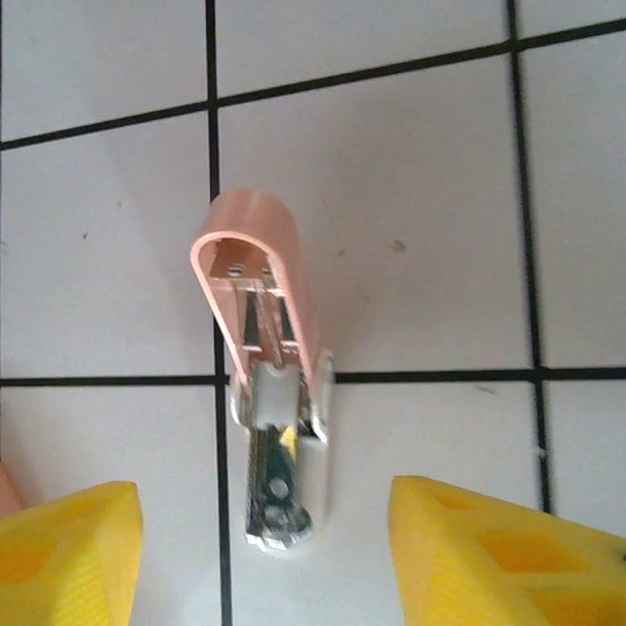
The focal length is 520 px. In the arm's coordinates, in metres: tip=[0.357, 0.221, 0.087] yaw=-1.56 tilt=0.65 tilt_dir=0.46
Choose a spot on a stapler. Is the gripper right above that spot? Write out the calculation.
Stapler: at (271, 391)
Going straight down, the gripper lands at: (334, 452)
Offset right in the image ≈ -0.015 m
Offset up in the image ≈ 0.019 m
Image right, in the arm's axes = (cos(yaw), sin(yaw)) = (cos(-1.56), sin(-1.56)) = (0.011, -1.000)
Image up, in the arm's axes = (-sin(yaw), cos(yaw)) = (1.000, 0.011)
Move = offset right × image right + offset up × image up = -0.015 × (0.011, -1.000) + 0.019 × (1.000, 0.011) = (0.019, 0.015) m
Goal = tip + move = (0.357, 0.221) + (0.019, 0.015) = (0.376, 0.236) m
Length of the move = √(0.019² + 0.015²) = 0.024 m
Lined up (within 0.02 m)? 0.024 ≥ 0.02, so no
